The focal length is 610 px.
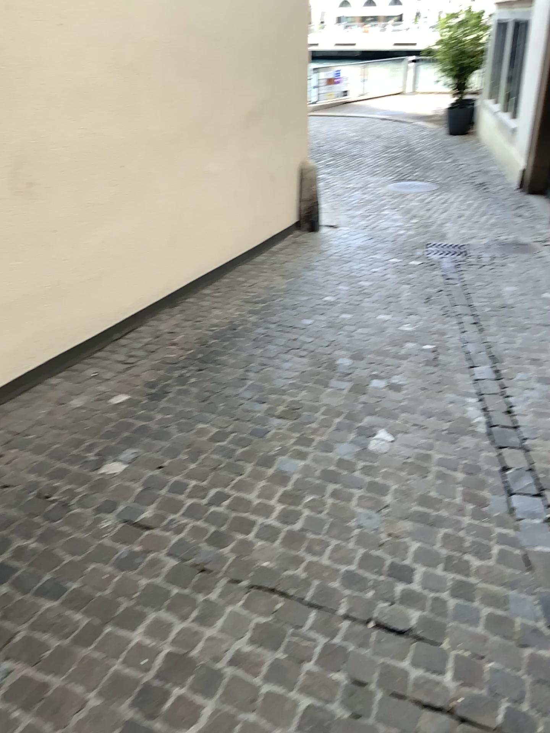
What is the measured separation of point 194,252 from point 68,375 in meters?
1.65

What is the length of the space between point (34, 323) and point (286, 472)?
156cm

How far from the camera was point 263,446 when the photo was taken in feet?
8.95

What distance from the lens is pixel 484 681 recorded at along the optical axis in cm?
166

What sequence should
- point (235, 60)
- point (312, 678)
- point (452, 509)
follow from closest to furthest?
point (312, 678) → point (452, 509) → point (235, 60)

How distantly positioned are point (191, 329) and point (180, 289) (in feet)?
2.54

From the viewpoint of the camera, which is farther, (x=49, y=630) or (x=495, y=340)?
(x=495, y=340)

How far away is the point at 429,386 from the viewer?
3328 millimetres

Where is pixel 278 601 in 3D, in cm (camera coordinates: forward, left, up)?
(191, -1, -76)

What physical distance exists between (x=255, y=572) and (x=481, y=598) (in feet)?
2.39

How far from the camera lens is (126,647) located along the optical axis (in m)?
1.74

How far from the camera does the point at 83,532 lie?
218 centimetres

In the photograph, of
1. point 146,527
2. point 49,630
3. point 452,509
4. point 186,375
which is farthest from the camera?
point 186,375

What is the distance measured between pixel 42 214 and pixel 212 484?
1.65 meters

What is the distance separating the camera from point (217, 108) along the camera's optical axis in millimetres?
4578

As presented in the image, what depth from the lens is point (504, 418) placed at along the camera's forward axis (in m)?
3.01

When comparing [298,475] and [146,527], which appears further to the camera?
[298,475]

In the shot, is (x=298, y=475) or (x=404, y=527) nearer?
(x=404, y=527)

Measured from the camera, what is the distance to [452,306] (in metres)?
4.53

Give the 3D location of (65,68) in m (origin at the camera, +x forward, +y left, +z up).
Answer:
(3.04, 1.04, 1.44)

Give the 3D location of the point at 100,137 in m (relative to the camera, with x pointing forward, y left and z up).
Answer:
(3.37, 0.96, 1.22)

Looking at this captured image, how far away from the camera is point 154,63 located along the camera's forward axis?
12.2 ft

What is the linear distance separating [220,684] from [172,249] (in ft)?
10.4
